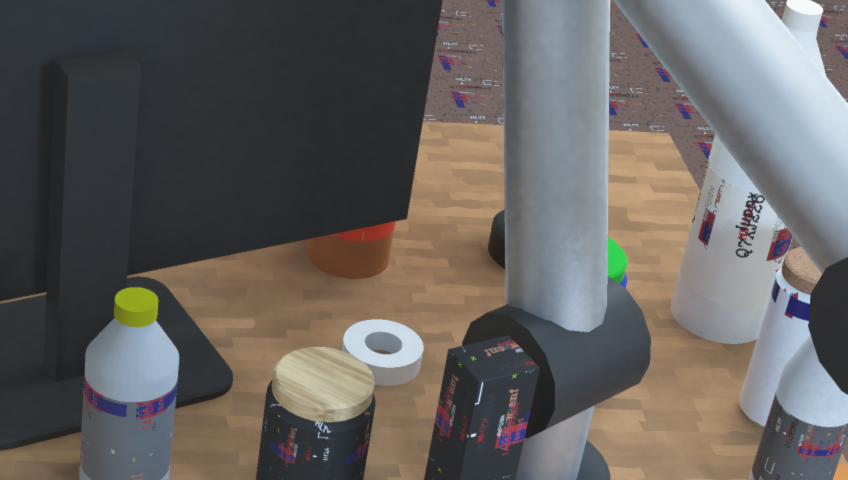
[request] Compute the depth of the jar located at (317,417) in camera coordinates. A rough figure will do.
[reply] about 1.3 metres
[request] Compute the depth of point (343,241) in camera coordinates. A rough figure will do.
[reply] about 1.6 metres
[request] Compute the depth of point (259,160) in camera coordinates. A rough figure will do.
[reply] about 1.4 metres
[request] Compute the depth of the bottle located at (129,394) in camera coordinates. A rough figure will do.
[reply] about 1.3 metres
